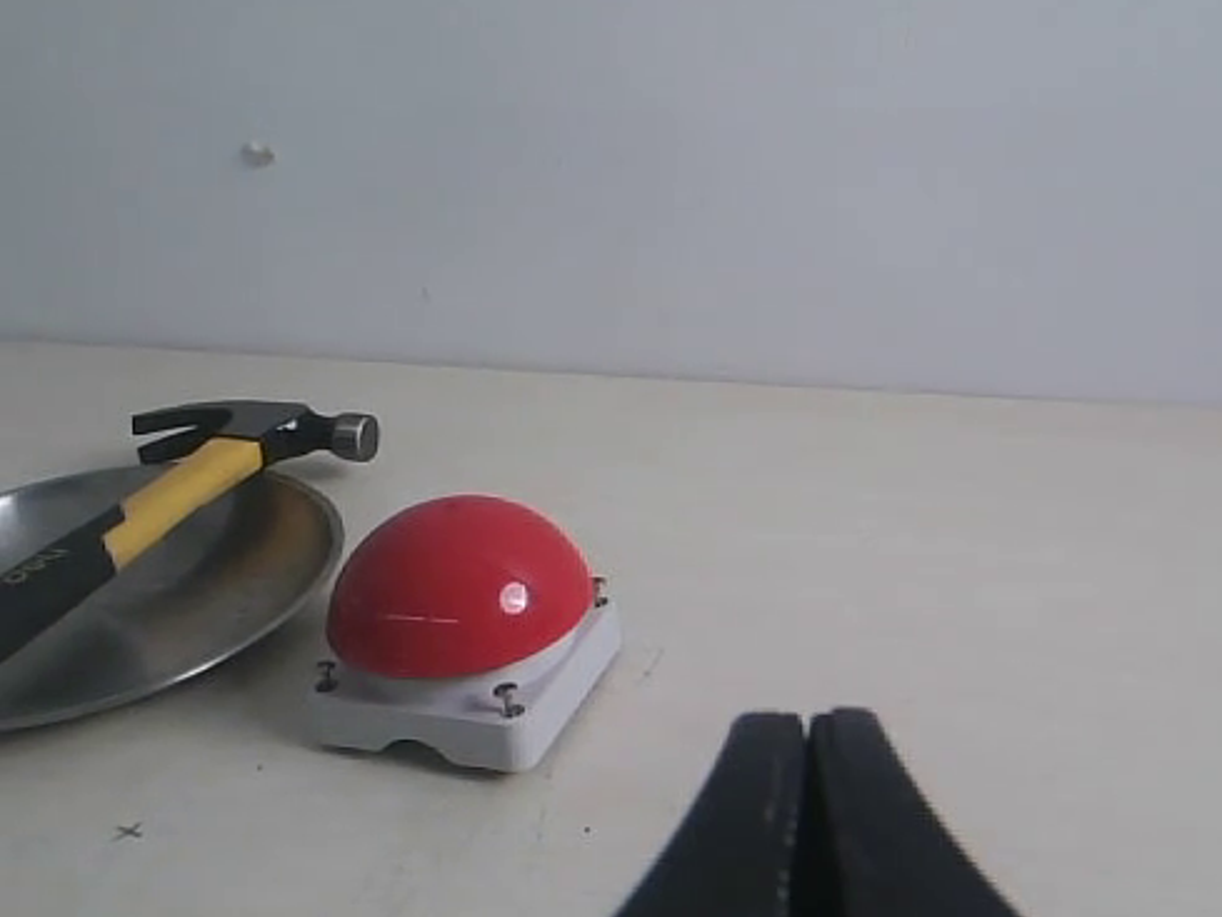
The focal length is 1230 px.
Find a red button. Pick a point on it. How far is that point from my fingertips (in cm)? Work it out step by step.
Where the fingertips would meet: pixel (809, 804), depth ≈ 12.0 cm
Red button: pixel (466, 583), depth ≈ 42.5 cm
Forward = object depth - fingertip depth = 42.5 - 12.0 = 30.5 cm
Right of the fingertips ≈ -11.4 cm
Down from the fingertips ≈ 0.9 cm
Straight-line distance = √(forward² + right² + down²) = √(30.5² + (-11.4)² + 0.9²) = 32.6 cm
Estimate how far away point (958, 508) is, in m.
0.594
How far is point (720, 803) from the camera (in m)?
0.096
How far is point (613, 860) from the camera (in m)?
0.389
